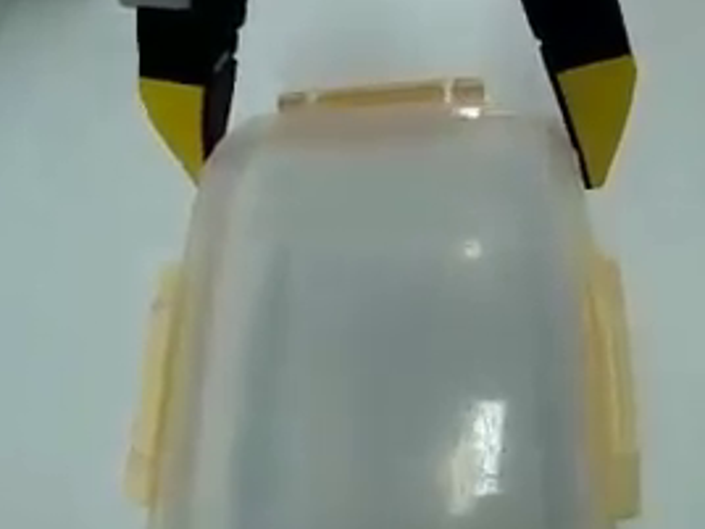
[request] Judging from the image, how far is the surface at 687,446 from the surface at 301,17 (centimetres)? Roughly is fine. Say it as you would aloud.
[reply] Thirty centimetres
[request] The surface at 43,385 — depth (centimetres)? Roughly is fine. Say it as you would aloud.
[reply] Twenty-three centimetres
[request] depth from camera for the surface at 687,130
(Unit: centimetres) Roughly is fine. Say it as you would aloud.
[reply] Twenty-two centimetres
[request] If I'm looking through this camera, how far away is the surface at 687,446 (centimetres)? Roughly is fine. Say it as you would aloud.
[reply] Sixteen centimetres
